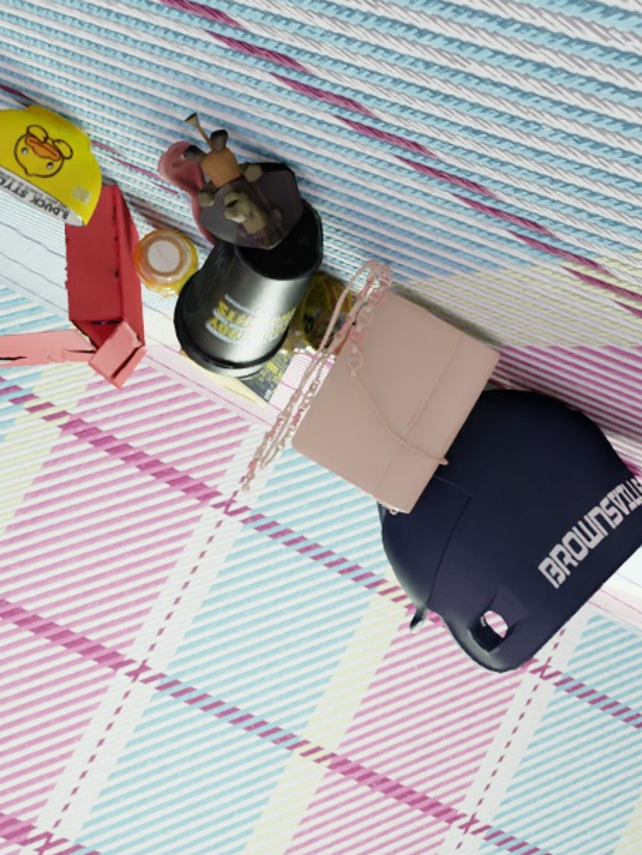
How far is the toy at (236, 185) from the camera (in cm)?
86.7
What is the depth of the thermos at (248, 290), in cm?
101.1
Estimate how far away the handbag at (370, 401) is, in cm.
100.1
